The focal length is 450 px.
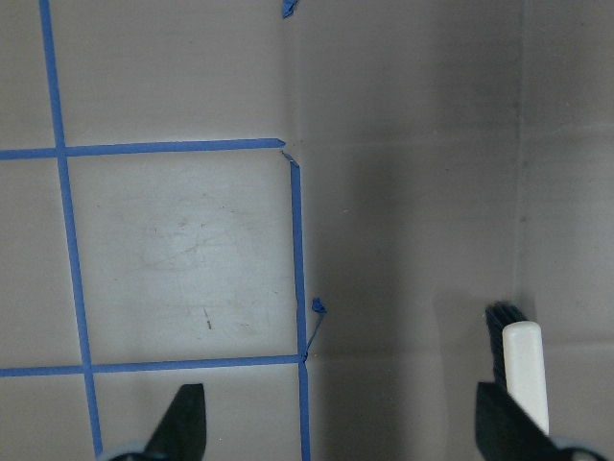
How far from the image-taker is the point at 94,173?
1.490 ft

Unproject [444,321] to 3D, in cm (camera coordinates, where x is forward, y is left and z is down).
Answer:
(49.3, -14.2, 10.0)

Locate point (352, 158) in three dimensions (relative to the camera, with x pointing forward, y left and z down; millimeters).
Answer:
(460, -39, -73)

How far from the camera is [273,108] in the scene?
0.45 meters

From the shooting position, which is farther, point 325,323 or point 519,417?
point 325,323

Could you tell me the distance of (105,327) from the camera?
48.1 cm

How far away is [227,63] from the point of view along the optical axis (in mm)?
439

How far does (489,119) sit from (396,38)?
12.5 cm

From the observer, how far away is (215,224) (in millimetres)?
466

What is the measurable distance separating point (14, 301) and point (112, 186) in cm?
16.4

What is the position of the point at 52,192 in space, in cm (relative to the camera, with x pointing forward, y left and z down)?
(45.6, 26.7, -3.8)

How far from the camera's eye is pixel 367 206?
1.538ft

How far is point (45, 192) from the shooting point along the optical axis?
1.495 feet

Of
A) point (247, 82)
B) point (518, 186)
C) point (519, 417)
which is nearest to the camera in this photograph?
point (519, 417)

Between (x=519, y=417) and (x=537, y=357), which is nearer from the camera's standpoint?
(x=519, y=417)

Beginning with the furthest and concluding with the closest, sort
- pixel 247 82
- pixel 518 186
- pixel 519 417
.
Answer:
1. pixel 518 186
2. pixel 247 82
3. pixel 519 417

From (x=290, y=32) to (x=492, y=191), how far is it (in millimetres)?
262

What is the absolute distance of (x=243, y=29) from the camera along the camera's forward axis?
0.43 m

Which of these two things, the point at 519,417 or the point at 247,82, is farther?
the point at 247,82

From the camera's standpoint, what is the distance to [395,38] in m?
0.44

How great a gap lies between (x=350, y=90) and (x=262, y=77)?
0.290ft

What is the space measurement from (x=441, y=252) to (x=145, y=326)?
328mm

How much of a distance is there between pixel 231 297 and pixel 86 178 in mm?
191
